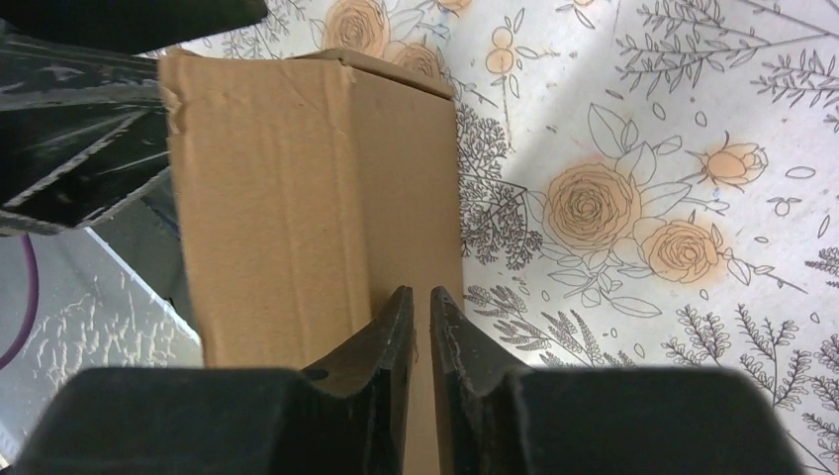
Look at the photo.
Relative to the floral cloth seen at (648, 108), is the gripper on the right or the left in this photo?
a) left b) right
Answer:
a) left
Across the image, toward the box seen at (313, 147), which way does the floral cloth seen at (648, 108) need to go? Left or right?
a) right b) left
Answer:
b) left
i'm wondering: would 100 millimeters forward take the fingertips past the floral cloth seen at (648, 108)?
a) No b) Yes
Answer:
b) Yes
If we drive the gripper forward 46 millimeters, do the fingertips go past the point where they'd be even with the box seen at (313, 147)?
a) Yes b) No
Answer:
a) Yes
